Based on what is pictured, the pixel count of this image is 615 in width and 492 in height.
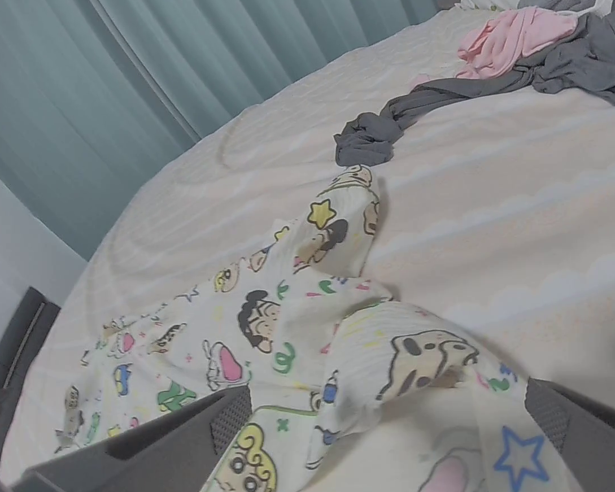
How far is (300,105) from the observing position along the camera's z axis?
0.684 meters

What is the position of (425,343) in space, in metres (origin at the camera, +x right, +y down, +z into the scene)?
(0.053, 0.046, 0.123)

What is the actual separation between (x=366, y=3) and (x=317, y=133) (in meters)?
1.048

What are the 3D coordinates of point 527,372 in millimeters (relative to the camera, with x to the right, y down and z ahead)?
(101, 62, 106)

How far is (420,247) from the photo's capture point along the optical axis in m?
0.196

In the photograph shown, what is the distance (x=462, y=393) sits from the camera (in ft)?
0.392

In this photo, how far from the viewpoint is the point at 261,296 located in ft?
0.721

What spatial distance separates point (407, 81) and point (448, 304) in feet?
1.368

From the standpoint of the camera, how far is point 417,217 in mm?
217

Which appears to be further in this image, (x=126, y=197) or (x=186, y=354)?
(x=126, y=197)

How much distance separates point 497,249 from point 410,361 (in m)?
0.097

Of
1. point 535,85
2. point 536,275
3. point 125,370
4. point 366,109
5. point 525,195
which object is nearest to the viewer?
point 536,275

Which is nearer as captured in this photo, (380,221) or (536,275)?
(536,275)

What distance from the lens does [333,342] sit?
0.164m

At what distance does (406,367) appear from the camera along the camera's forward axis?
11.7 cm

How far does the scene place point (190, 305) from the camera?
313mm

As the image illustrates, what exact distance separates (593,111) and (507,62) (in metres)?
0.119

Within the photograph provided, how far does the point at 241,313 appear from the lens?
0.221 metres

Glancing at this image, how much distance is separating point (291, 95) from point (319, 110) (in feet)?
1.310

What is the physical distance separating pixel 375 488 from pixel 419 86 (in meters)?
0.390

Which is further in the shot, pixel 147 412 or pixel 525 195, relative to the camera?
pixel 147 412

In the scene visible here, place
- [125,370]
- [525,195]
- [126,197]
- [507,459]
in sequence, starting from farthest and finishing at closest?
[126,197] → [125,370] → [525,195] → [507,459]

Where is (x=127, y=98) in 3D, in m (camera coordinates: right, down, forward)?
(-0.972, -0.743, 1.356)
